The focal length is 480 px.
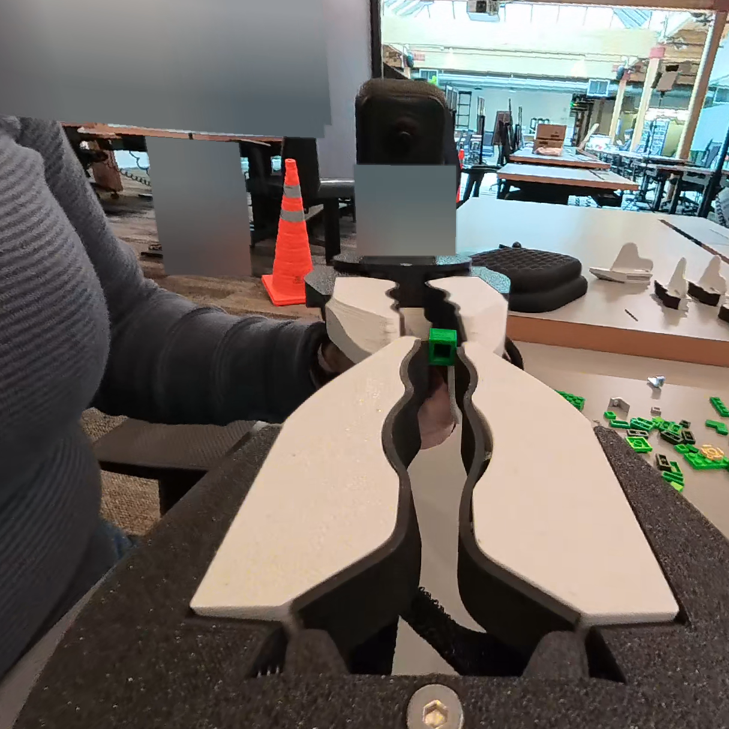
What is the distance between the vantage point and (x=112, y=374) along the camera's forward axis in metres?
0.407

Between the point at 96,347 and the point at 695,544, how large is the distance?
0.863 feet

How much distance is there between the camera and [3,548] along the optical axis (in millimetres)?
223

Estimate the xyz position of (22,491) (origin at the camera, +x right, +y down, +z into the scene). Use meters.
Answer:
(-0.146, 0.057, 0.238)

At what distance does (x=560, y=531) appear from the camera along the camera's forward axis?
6.8cm

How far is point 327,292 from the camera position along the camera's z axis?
20.0 cm

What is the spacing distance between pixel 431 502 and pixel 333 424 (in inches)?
9.02

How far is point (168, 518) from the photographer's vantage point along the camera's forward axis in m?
0.080

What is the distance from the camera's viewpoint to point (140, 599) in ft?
0.225

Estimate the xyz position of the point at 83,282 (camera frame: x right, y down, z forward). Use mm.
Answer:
(-125, -36, 250)

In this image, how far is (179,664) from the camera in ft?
0.197

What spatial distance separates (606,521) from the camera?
69mm

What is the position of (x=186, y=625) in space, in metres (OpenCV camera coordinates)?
(-0.021, 0.033, 0.064)

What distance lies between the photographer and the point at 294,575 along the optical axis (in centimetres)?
6.8
